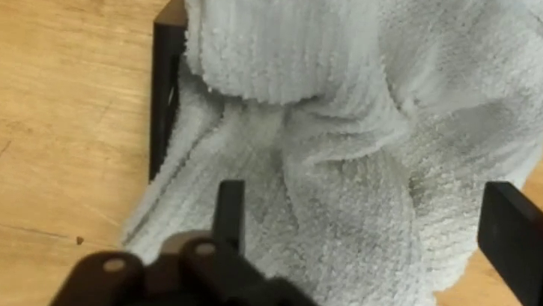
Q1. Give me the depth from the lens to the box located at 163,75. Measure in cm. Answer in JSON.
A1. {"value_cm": 20}

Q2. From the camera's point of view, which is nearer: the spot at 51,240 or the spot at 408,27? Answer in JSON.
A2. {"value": "spot at 408,27"}

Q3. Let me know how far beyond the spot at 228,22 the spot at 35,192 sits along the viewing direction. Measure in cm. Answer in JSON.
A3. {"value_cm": 18}

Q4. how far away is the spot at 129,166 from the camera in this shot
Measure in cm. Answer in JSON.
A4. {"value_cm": 35}

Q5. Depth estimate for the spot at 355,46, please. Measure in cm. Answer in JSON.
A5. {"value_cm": 18}

